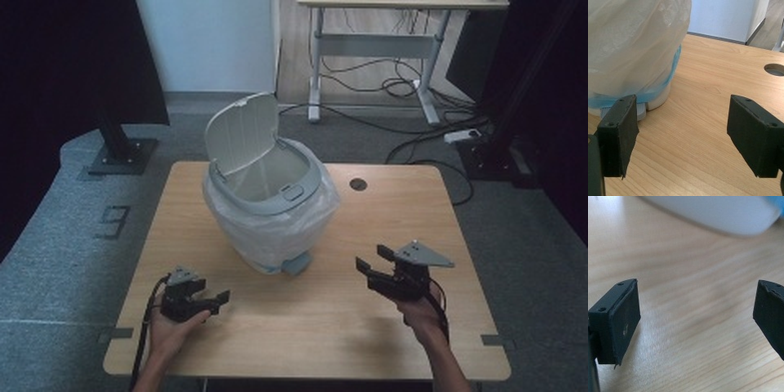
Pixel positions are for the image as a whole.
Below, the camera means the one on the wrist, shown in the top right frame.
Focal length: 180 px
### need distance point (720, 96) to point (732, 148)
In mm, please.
Approximately 106 mm.

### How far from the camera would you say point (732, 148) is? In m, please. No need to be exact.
Depth: 0.25 m.

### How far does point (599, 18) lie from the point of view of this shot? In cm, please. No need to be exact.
Close to 15 cm.

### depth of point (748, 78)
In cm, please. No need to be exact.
It's 37 cm away.

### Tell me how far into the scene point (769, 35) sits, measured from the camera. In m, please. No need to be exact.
It's roughly 1.97 m from the lens.

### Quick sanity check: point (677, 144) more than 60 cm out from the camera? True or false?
False.

